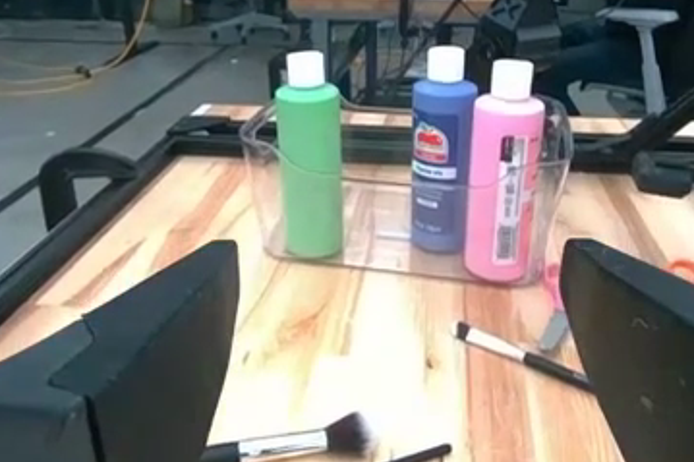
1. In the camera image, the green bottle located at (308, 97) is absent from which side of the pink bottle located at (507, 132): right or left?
Right
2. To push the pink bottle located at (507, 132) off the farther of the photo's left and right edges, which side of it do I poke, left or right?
Right
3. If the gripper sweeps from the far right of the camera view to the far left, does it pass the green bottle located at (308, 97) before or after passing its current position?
After
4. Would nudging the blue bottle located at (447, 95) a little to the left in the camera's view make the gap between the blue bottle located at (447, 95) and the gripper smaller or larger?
Smaller
